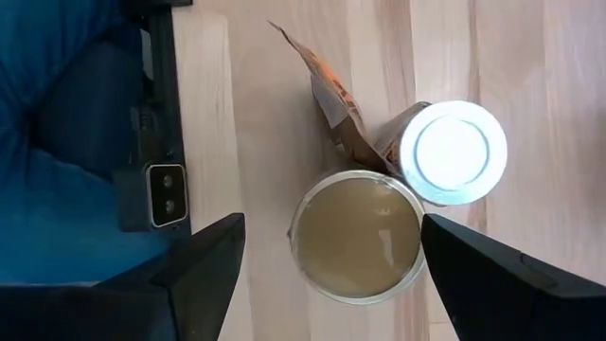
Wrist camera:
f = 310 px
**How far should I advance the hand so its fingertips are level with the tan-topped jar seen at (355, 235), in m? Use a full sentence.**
The gripper's remaining advance to be level with the tan-topped jar seen at (355, 235) is 0.015 m.

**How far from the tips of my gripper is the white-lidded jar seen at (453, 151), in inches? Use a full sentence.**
Measured from the fingertips, the white-lidded jar seen at (453, 151) is 2.4 in away.

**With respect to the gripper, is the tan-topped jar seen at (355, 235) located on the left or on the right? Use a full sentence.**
To bring the tool in line with the tan-topped jar seen at (355, 235), nudge it right.

